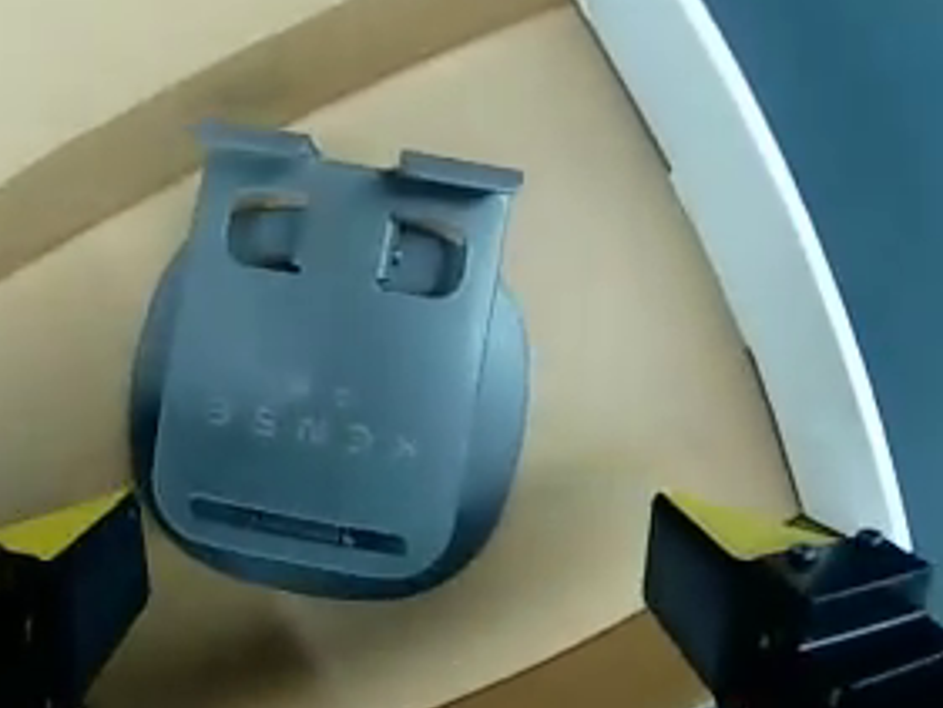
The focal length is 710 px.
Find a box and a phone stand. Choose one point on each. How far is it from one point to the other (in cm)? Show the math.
Box: pixel (719, 189), depth ~ 13.6 cm
Phone stand: pixel (333, 404), depth ~ 13.2 cm
Gap in the image plane ~ 9.0 cm
Depth gap = 13.6 - 13.2 = 0.4 cm
Straight-line distance = sqrt(gap in the image plane**2 + depth gap**2) = sqrt(9.0**2 + 0.4**2) = 9.0 cm
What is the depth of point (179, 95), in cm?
12.3
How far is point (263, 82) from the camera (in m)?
0.132
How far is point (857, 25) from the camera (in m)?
0.157
